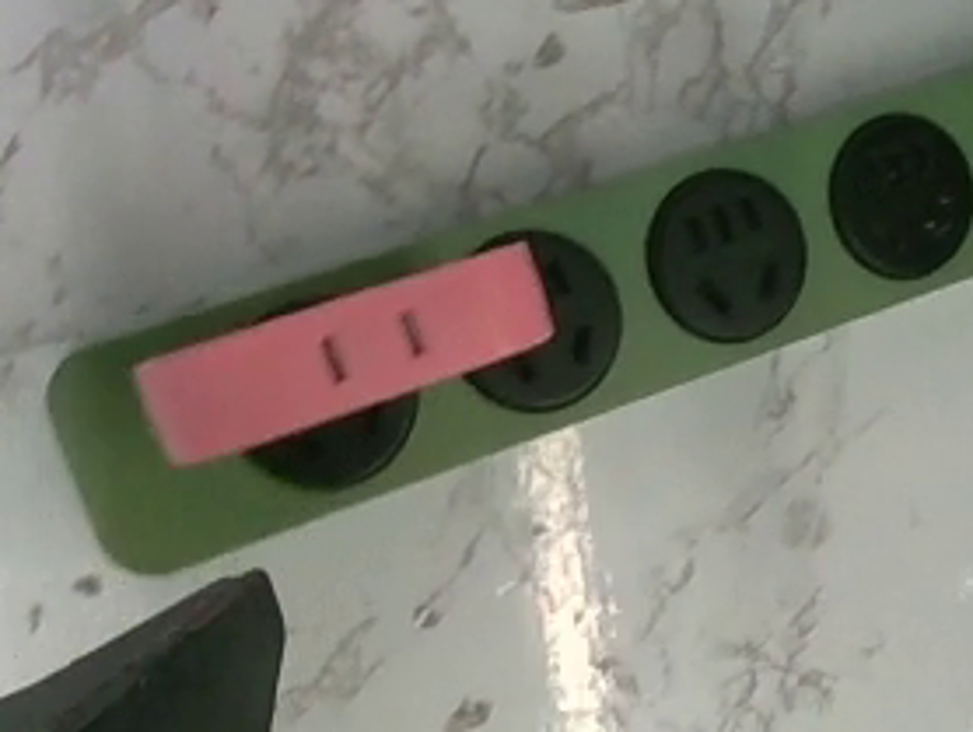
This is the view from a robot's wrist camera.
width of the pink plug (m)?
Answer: 0.017 metres
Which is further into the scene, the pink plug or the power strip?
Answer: The power strip
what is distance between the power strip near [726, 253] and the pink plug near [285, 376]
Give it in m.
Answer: 0.115 metres
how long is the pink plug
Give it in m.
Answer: 0.063 metres
